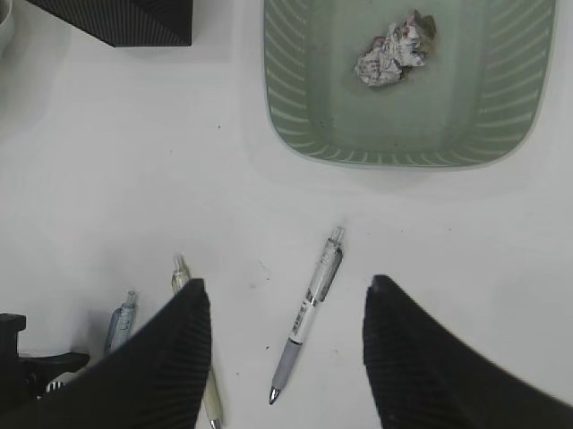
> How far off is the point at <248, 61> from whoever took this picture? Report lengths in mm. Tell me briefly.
The point at <248, 61> sits 349 millimetres from the camera.
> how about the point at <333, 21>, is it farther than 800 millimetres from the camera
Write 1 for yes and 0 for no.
0
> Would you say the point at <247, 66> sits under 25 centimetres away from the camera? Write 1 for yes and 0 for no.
0
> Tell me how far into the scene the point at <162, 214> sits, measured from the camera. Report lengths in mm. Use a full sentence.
Along the camera's viewing axis, the point at <162, 214> is 368 millimetres out.
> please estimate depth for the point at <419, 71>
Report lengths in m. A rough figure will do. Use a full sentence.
From the viewpoint of this photo, the point at <419, 71> is 0.32 metres away.
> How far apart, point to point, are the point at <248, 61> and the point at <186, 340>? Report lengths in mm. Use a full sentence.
A straight line from the point at <248, 61> to the point at <186, 340> would be 291 millimetres long.
